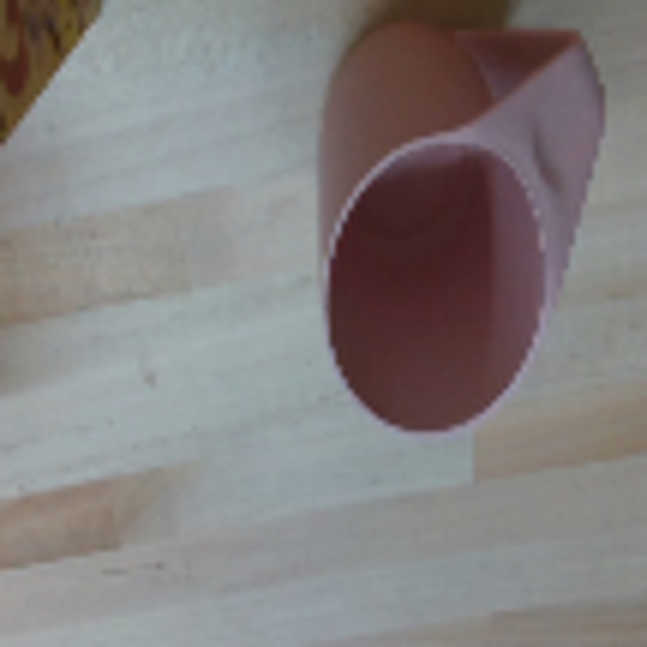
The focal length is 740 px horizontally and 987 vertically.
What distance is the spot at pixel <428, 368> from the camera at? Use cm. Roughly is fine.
28 centimeters

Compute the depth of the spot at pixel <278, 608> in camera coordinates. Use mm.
431 millimeters

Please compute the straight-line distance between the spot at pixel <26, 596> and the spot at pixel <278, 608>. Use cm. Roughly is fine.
14 centimeters

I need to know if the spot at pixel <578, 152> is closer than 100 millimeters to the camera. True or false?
false

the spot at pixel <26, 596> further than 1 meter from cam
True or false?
false

